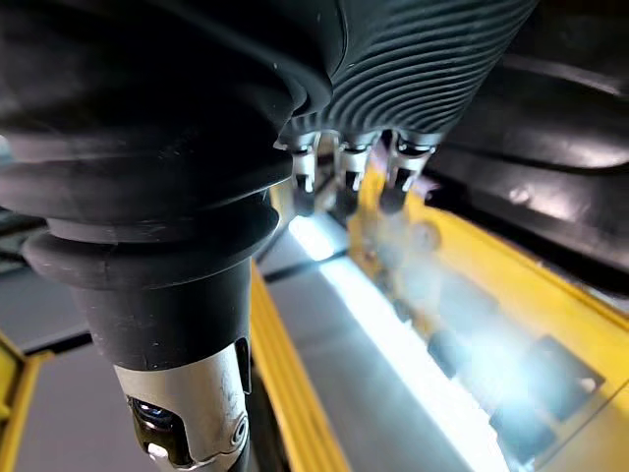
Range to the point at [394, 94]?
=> Maybe 3.6 inches.
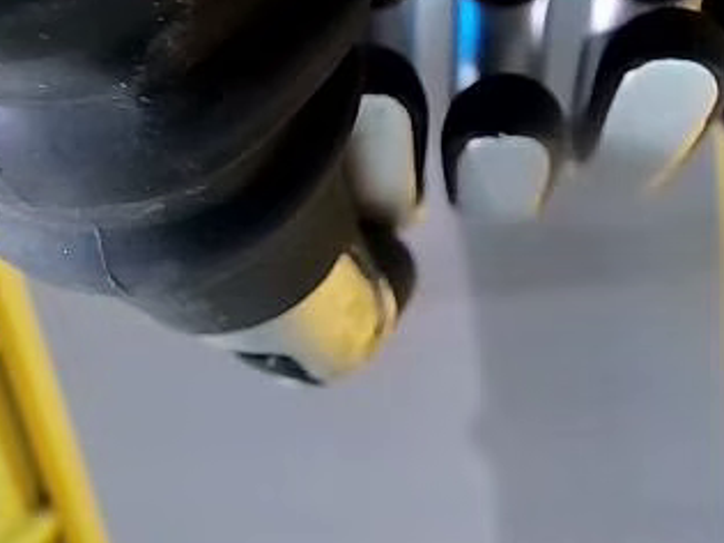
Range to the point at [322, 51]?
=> Maybe 2.7 inches.
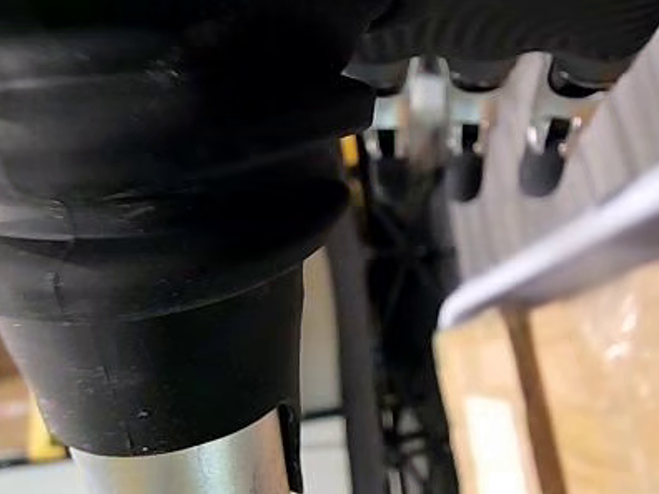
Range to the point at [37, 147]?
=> Maybe 2.0 inches.
